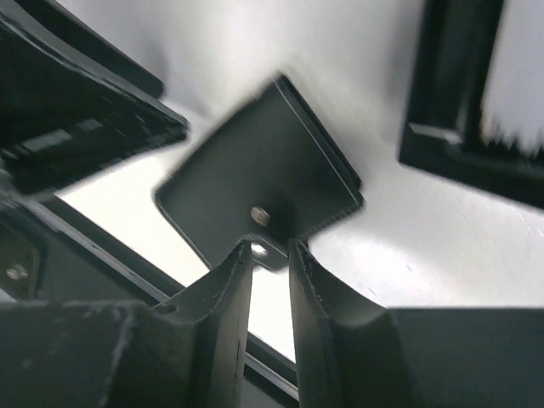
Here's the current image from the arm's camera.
I'd like the distance from the camera to the surface at column 236, row 14. Use cm. Leave out the unit.
=> 16.7
I'd like the distance from the camera to the surface at column 442, row 24. Use cm. Leave out the unit.
=> 11.3
I'd like the distance from the camera to the surface at column 148, row 260. Use cm. Leave out the unit.
=> 24.4
I'd like the distance from the camera to the surface at column 295, row 269. Use cm. Leave out the unit.
=> 12.6
I'd like the distance from the camera to the surface at column 353, row 222. Use cm. Leave out the unit.
=> 17.9
I'd like the distance from the camera to the surface at column 210, row 375. Use cm. Leave out the unit.
=> 6.3
